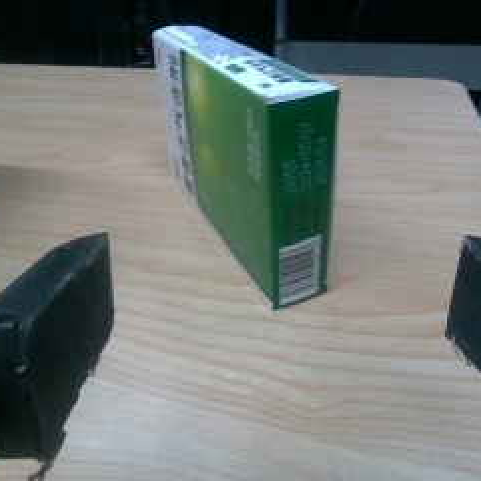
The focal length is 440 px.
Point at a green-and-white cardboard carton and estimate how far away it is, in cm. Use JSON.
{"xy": [245, 155], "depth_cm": 15.9}
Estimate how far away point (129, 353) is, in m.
0.168
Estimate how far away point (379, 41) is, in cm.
136.6
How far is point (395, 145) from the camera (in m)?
0.318
